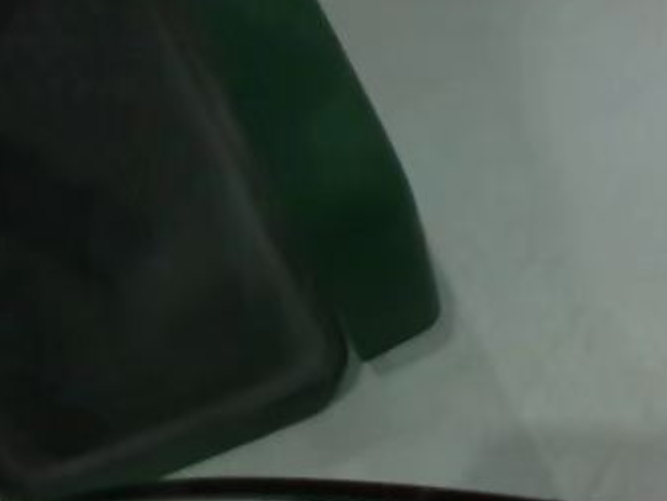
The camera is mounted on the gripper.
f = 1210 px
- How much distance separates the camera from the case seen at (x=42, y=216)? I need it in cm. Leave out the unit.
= 22.7
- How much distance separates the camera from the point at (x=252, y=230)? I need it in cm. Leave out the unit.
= 22.8
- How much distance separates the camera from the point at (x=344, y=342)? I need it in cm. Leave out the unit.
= 22.4
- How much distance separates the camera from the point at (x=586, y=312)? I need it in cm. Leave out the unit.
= 23.5
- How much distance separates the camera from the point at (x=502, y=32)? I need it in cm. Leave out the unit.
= 25.7
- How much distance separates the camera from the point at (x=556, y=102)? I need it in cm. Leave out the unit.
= 25.2
